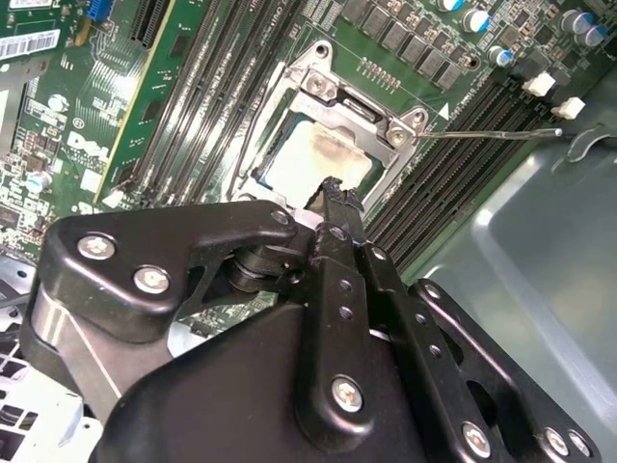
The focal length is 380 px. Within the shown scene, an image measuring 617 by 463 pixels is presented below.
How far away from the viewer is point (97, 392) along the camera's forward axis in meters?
0.063

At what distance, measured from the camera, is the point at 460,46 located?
0.167 m

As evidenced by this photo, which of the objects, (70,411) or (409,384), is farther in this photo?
(70,411)

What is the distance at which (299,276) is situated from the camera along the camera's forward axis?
0.379ft

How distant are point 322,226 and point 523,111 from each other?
0.127 metres

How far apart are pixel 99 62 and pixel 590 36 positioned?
8.32 inches

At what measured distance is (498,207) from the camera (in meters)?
0.207

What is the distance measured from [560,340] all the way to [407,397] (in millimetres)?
104

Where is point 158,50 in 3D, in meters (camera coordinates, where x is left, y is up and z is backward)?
(0.054, 0.065, -0.137)

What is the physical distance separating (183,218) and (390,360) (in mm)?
58

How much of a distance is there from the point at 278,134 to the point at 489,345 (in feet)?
0.418

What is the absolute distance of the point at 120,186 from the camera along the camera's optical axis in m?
0.181

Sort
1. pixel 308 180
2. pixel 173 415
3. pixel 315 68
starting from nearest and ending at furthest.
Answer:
1. pixel 173 415
2. pixel 315 68
3. pixel 308 180

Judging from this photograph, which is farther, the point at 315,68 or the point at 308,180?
the point at 308,180

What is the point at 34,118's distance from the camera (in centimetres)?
18.0

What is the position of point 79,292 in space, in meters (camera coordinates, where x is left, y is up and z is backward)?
(0.039, -0.011, -0.065)

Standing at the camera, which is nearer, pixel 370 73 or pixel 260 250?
pixel 260 250

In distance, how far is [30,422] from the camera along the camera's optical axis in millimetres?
223

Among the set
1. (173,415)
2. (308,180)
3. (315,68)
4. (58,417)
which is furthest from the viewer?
(58,417)

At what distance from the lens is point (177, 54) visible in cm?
15.4

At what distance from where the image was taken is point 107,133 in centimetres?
18.5

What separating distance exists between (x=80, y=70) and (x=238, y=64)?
7.1cm

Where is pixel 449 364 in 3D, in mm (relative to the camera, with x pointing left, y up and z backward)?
(-31, -29, -82)
